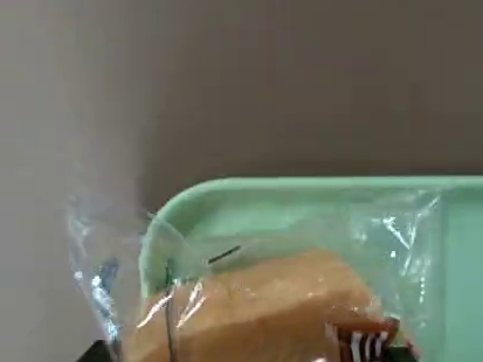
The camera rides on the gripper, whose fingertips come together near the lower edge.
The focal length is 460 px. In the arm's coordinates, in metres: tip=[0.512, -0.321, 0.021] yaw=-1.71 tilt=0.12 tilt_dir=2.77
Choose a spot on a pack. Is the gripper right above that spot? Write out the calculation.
Pack: at (255, 357)
Where the gripper would land: (256, 348)
Offset right in the picture ≈ 0.002 m
Offset up in the picture ≈ 0.013 m
Picture right, in the arm's axes = (cos(yaw), sin(yaw)) = (cos(-1.71), sin(-1.71)) = (-0.139, -0.990)
Picture up, in the arm's axes = (-sin(yaw), cos(yaw)) = (0.990, -0.139)
Move = offset right × picture right + offset up × picture up = 0.002 × (-0.139, -0.990) + 0.013 × (0.990, -0.139) = (0.013, -0.004) m
New position = tip + move = (0.512, -0.321) + (0.013, -0.004) = (0.525, -0.325) m
Length of the move = √(0.013² + (-0.004)²) = 0.014 m
Lined up (within 0.02 m)? 0.014 < 0.02, so yes
